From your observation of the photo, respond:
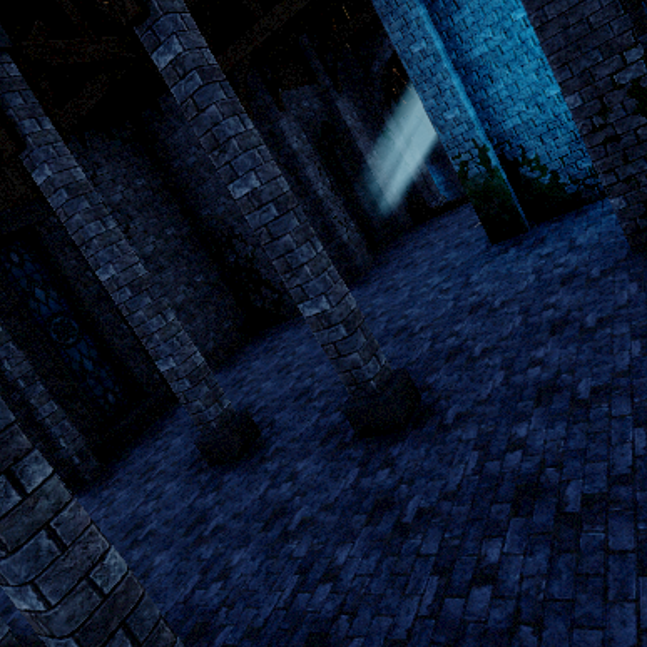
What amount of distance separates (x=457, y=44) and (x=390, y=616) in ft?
33.4

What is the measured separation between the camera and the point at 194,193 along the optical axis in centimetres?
1512

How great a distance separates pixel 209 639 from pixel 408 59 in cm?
1037

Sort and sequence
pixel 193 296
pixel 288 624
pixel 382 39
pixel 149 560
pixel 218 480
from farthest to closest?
1. pixel 382 39
2. pixel 193 296
3. pixel 218 480
4. pixel 149 560
5. pixel 288 624

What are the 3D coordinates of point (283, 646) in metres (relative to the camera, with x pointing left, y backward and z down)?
(0.33, -4.55, 2.63)

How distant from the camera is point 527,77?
33.3ft

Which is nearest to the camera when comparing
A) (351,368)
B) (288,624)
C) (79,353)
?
(288,624)

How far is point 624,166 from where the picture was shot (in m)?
7.15

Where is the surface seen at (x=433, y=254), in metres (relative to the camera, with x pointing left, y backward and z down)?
(-2.83, -13.74, -1.80)

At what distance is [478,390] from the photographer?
6.54m

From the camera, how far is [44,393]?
11126mm

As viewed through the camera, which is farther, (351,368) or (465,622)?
(351,368)

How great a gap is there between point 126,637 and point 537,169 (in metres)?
10.6

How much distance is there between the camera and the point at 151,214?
47.8 ft

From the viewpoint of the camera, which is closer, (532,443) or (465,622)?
(465,622)

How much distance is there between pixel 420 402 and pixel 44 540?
15.7 ft

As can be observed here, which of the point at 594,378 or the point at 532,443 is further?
the point at 594,378

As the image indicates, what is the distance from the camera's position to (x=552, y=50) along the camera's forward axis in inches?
270

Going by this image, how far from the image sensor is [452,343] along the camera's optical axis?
26.8 feet

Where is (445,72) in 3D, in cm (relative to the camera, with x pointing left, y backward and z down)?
(-244, -1047, -505)

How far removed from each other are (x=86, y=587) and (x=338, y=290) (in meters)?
4.03

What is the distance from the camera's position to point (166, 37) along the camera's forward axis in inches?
219

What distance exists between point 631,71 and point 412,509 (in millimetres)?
5964
